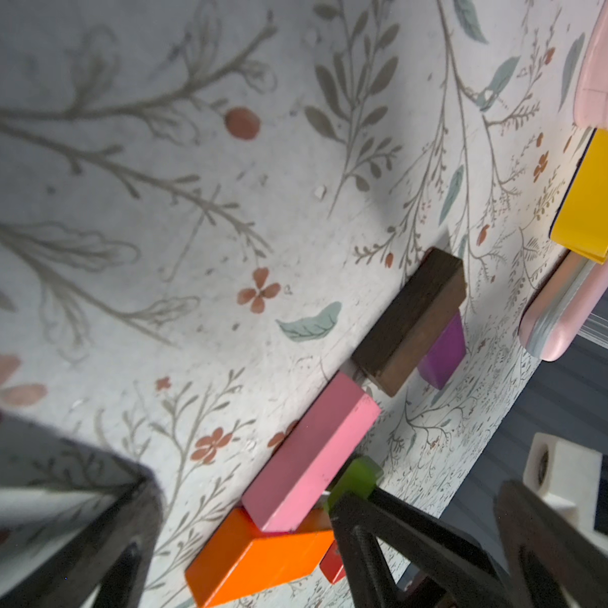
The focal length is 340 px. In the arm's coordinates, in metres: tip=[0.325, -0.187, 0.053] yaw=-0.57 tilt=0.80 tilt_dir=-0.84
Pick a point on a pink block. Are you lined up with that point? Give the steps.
Pink block: pixel (296, 476)
Spot straight below the gripper: (255, 415)
Gap right in the image ≈ 0.004 m
Gap up in the image ≈ -0.027 m
Image right, in the arm's axes = (cos(yaw), sin(yaw)) = (cos(-0.57), sin(-0.57)) = (0.842, -0.540)
Image up, in the arm's axes = (-sin(yaw), cos(yaw)) = (0.540, 0.842)
Move = gap right * image right + gap up * image up = 0.004 * (0.842, -0.540) + (-0.027) * (0.540, 0.842) = (-0.011, -0.025) m
New position = tip + move = (0.325, -0.187) + (-0.011, -0.025) = (0.314, -0.212) m
Length of the move = sqrt((-0.011)^2 + (-0.025)^2) = 0.027 m
Lined up (within 0.02 m)? 0.027 >= 0.02, so no
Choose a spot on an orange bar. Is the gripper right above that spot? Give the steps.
Orange bar: pixel (248, 560)
Spot straight below the gripper: (255, 415)
Gap right in the image ≈ -0.021 m
Gap up in the image ≈ -0.048 m
Image right, in the arm's axes = (cos(yaw), sin(yaw)) = (cos(-0.57), sin(-0.57)) = (0.842, -0.540)
Image up, in the arm's axes = (-sin(yaw), cos(yaw)) = (0.540, 0.842)
Move = gap right * image right + gap up * image up = -0.021 * (0.842, -0.540) + (-0.048) * (0.540, 0.842) = (-0.044, -0.029) m
New position = tip + move = (0.325, -0.187) + (-0.044, -0.029) = (0.281, -0.216) m
Length of the move = sqrt((-0.044)^2 + (-0.029)^2) = 0.053 m
Lined up (within 0.02 m)? 0.053 >= 0.02, so no
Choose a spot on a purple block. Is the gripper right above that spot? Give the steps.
Purple block: pixel (438, 366)
Spot straight below the gripper: (255, 415)
Gap right in the image ≈ 0.098 m
Gap up in the image ≈ -0.038 m, ignoring height (the point only appears above the landing spot because of the viewpoint)
Image right, in the arm's axes = (cos(yaw), sin(yaw)) = (cos(-0.57), sin(-0.57)) = (0.842, -0.540)
Image up, in the arm's axes = (-sin(yaw), cos(yaw)) = (0.540, 0.842)
Move = gap right * image right + gap up * image up = 0.098 * (0.842, -0.540) + (-0.038) * (0.540, 0.842) = (0.062, -0.085) m
New position = tip + move = (0.325, -0.187) + (0.062, -0.085) = (0.387, -0.272) m
Length of the move = sqrt(0.062^2 + (-0.085)^2) = 0.105 m
Lined up (within 0.02 m)? 0.105 >= 0.02, so no
